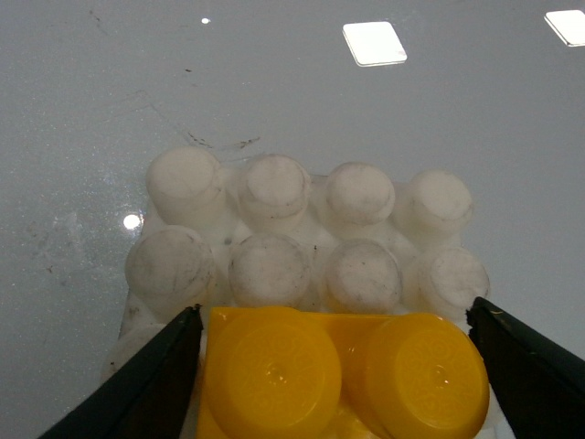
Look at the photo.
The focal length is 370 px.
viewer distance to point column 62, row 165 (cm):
15.8
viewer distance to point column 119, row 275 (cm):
14.0
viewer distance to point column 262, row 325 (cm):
7.2
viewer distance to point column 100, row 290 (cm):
13.7
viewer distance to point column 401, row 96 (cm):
20.1
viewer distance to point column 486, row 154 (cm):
18.9
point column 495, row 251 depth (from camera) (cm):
16.4
